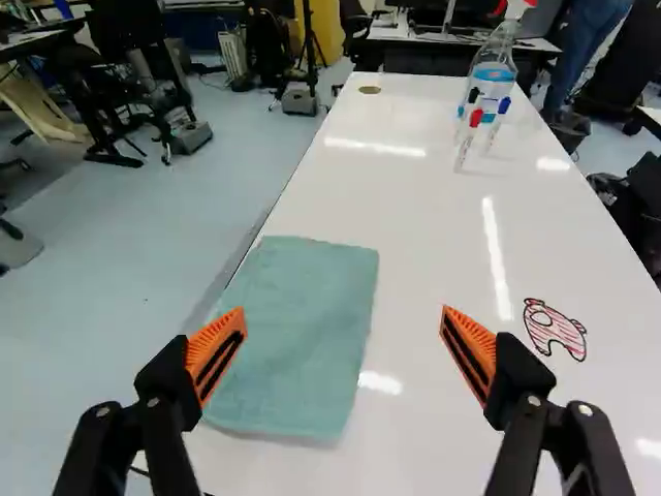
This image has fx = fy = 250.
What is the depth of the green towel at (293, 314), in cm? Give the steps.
True size: about 24.7 cm
Edges: (274, 437), (305, 239)
Size in the image = sqrt((305 - 274)^2 + (437 - 239)^2) = 200 px
Distance from the camera = focal length * true size / size in the image = 250 * 24.7 / 200 = 30.9 cm
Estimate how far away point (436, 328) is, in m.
0.296
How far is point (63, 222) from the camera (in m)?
1.592
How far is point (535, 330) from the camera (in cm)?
29.4
